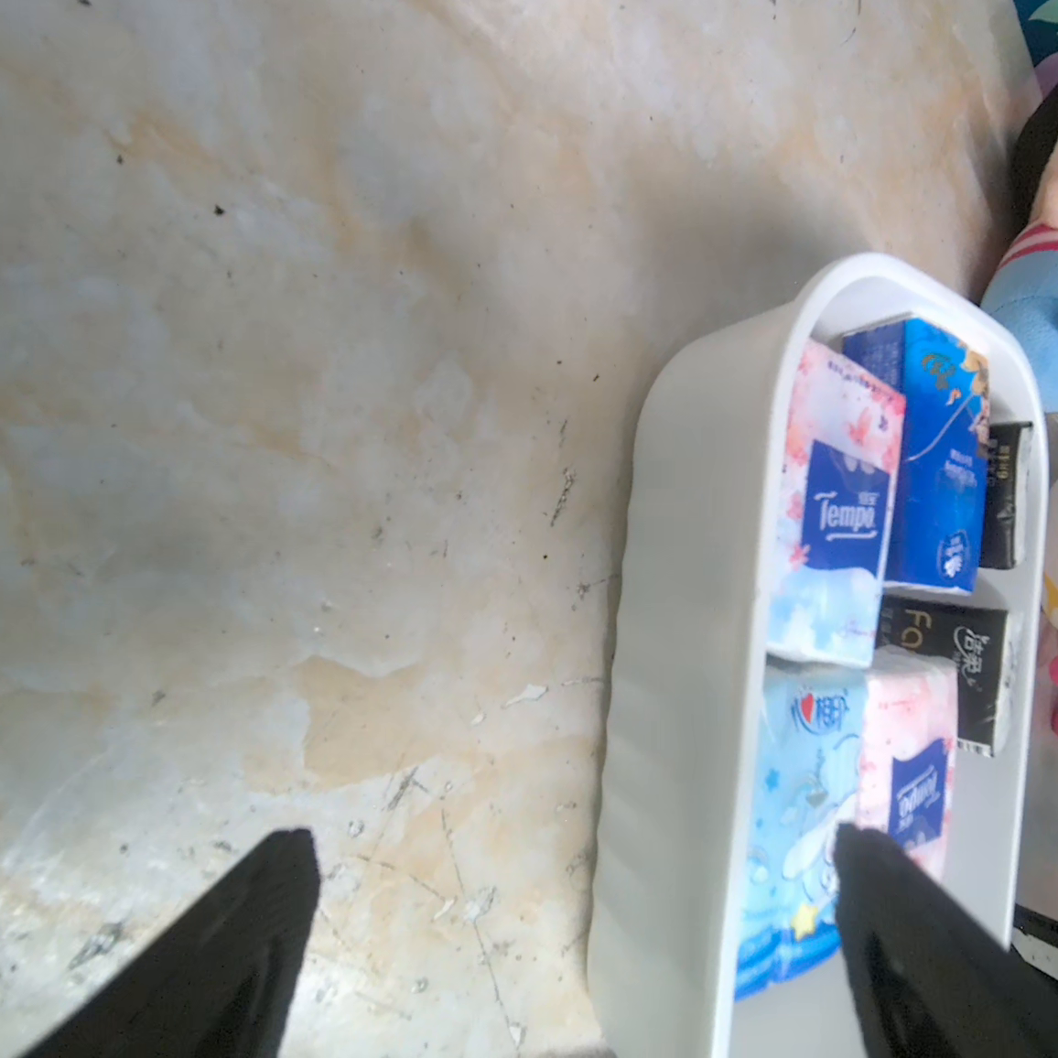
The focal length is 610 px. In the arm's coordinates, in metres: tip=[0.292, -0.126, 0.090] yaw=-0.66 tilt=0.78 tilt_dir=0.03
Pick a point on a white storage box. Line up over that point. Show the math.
White storage box: pixel (666, 960)
Going straight down, the gripper lands at: (408, 722)
Gap right in the picture ≈ 0.047 m
Gap up in the picture ≈ -0.052 m
Picture right, in the arm's axes = (cos(yaw), sin(yaw)) = (cos(-0.66), sin(-0.66)) = (0.790, -0.613)
Picture up, in the arm's axes = (-sin(yaw), cos(yaw)) = (0.613, 0.790)
Move = gap right · picture right + gap up · picture up = 0.047 · (0.790, -0.613) + (-0.052) · (0.613, 0.790) = (0.005, -0.070) m
Target = tip + move = (0.292, -0.126) + (0.005, -0.070) = (0.297, -0.196) m
Length of the move = √(0.005² + (-0.070)²) = 0.070 m
Lined up already (within 0.02 m)? 0.070 ≥ 0.02, so no
